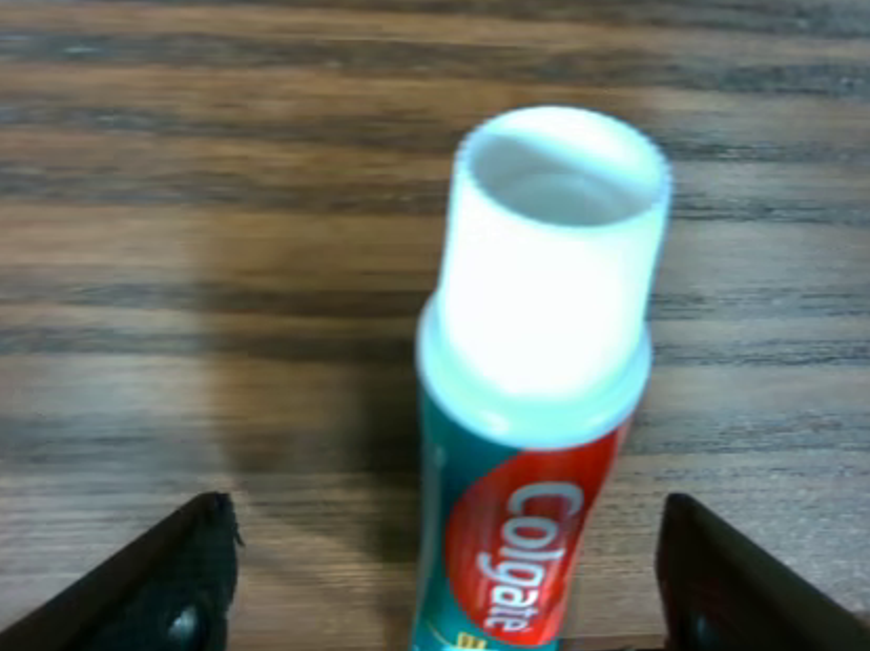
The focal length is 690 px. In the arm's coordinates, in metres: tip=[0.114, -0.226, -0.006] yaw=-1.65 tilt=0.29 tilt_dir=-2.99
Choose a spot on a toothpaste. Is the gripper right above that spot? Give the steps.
Toothpaste: at (530, 328)
Going straight down, the gripper lands at: (445, 526)
Offset right in the picture ≈ 0.006 m
Offset up in the picture ≈ 0.049 m
Picture right, in the arm's axes = (cos(yaw), sin(yaw)) = (cos(-1.65), sin(-1.65)) = (-0.079, -0.997)
Picture up, in the arm's axes = (-sin(yaw), cos(yaw)) = (0.997, -0.079)
Move = offset right · picture right + offset up · picture up = 0.006 · (-0.079, -0.997) + 0.049 · (0.997, -0.079) = (0.048, -0.010) m
Goal = tip + move = (0.114, -0.226) + (0.048, -0.010) = (0.162, -0.236) m
Length of the move = √(0.048² + (-0.010)²) = 0.049 m
Lined up (within 0.02 m)? 0.049 ≥ 0.02, so no
